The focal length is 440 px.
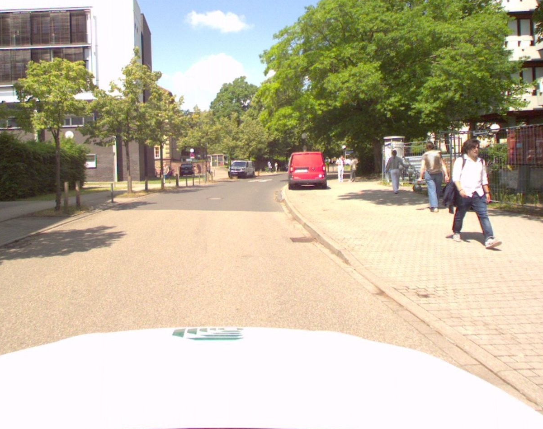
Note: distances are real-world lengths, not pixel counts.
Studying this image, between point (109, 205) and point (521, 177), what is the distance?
13839mm

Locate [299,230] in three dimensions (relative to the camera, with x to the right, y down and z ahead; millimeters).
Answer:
(529, 313, 10014)

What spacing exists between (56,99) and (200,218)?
226 inches

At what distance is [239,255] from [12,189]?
1549cm

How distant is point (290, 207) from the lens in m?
13.7

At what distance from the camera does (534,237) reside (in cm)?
807

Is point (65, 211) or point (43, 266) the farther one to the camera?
point (65, 211)

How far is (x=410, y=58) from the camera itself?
30.0 m

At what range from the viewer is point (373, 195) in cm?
1575

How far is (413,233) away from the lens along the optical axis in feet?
28.2

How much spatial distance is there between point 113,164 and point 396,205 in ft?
105

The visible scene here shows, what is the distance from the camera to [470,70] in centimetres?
2599

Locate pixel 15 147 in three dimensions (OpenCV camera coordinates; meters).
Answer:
(-11.58, -2.90, 18.05)

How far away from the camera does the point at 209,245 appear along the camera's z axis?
8250 mm

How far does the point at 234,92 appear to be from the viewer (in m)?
76.6

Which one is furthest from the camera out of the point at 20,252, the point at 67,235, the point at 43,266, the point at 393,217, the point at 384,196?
the point at 384,196

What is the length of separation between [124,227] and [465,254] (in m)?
7.20

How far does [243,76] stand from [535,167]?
67.5 m

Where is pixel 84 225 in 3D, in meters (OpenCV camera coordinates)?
(-5.04, 0.32, 11.20)

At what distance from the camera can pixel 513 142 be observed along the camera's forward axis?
2435cm

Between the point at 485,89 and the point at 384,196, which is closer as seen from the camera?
the point at 384,196

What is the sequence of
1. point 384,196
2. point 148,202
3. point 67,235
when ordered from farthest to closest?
point 148,202
point 384,196
point 67,235

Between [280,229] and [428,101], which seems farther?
[428,101]
